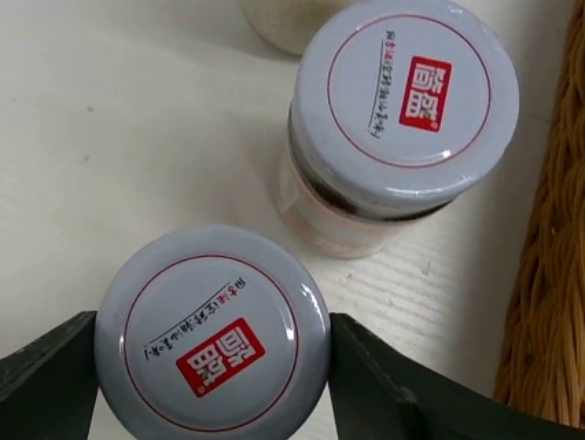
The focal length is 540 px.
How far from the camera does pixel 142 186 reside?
9.36 inches

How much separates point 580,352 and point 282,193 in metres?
0.122

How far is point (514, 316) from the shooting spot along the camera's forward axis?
230 mm

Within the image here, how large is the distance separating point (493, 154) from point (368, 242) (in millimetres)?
62

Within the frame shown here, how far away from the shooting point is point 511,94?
157mm

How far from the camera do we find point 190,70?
0.253 metres

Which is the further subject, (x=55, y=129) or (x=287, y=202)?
(x=55, y=129)

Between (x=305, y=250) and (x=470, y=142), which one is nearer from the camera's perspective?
(x=470, y=142)

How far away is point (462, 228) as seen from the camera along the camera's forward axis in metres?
0.246

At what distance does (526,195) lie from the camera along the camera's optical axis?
25.2 centimetres

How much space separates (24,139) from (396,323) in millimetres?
187

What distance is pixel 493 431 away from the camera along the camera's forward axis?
0.218ft

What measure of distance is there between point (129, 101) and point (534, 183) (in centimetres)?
18.7

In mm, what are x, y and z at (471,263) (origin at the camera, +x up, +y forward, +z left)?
(-19, 243, -78)

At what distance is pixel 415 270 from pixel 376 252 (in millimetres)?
19

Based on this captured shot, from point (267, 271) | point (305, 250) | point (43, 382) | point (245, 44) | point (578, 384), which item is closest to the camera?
point (43, 382)

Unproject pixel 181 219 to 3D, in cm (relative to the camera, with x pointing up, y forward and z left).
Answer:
(0.0, 23.6, 4.9)

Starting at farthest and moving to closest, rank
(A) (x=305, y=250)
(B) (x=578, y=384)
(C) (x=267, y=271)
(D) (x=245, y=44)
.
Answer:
(D) (x=245, y=44) > (A) (x=305, y=250) > (B) (x=578, y=384) > (C) (x=267, y=271)

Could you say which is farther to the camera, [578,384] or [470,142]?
[578,384]

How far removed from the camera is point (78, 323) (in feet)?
0.413

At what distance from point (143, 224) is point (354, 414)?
0.150m

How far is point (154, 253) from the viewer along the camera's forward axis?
13.5 centimetres

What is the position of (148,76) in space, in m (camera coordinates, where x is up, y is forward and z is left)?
(0.067, 0.250, 0.067)
